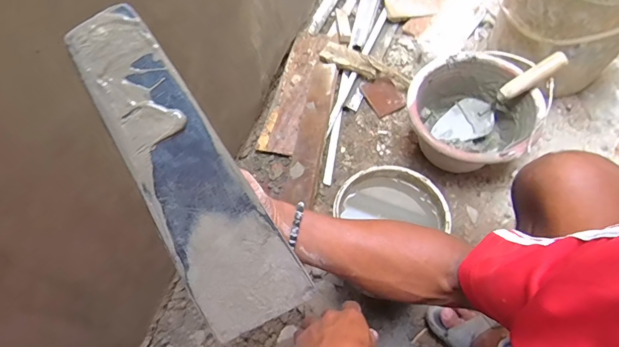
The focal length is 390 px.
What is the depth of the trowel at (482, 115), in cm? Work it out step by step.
Edge pixels: (430, 130), (568, 62)
Physical size ≈ 30.8 cm
Size in the image = √((568 - 430)² + (130 - 62)²) = 154 px
Depth = focal length · physical size / size in the image = 390 · 30.8 / 154 = 78.0 cm
